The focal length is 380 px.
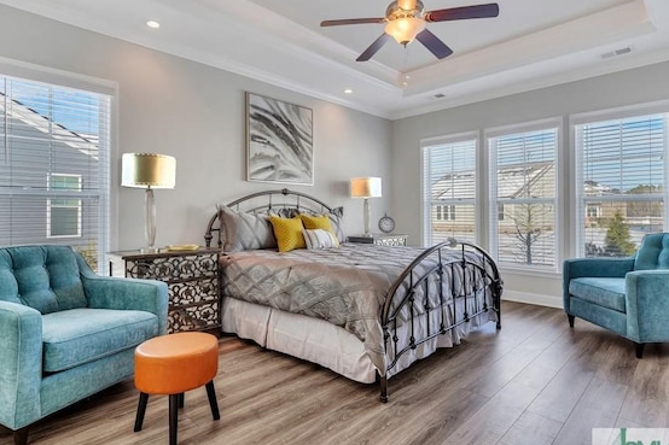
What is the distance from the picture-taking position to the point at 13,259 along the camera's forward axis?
248 cm

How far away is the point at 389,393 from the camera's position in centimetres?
252

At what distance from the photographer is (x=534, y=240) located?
16.5 ft

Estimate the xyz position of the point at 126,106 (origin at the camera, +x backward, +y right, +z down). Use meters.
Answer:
(-3.49, -1.94, -1.08)

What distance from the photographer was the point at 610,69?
4.35m

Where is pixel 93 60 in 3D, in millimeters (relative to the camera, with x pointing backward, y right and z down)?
(-3299, -2126, -1427)

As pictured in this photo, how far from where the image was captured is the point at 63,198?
316 centimetres

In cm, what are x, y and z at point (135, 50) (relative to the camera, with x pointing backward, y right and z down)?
(-357, -189, -164)

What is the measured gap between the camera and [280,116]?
4.78m

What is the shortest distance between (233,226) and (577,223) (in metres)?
4.09

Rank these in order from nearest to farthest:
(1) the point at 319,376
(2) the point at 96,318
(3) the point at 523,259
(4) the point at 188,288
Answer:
(2) the point at 96,318, (1) the point at 319,376, (4) the point at 188,288, (3) the point at 523,259

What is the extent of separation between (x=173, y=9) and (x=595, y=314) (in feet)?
15.2

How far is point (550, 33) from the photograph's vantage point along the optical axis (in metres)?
4.16

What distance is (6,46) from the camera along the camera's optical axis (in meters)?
2.87

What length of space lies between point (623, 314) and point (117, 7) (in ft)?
16.3

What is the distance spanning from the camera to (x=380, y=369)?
2.41 metres

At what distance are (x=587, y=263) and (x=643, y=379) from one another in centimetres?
146

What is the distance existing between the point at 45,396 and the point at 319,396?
5.03ft

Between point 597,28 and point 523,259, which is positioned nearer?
point 597,28

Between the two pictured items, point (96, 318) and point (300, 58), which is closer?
point (96, 318)

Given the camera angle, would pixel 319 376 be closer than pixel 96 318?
No

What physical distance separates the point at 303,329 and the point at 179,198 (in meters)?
1.97

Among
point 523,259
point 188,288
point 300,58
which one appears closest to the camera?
point 188,288
